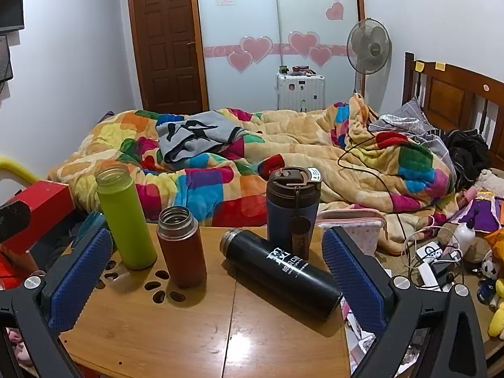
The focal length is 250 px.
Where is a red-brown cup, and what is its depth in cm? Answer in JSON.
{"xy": [182, 247], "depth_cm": 32.4}
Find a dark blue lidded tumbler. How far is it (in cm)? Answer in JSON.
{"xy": [293, 212], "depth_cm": 33.3}
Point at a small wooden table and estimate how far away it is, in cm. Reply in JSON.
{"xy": [180, 348], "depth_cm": 26.0}
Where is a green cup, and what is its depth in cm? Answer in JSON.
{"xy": [126, 216], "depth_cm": 35.6}
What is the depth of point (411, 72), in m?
1.178
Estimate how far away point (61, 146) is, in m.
1.678
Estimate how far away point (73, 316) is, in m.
0.068
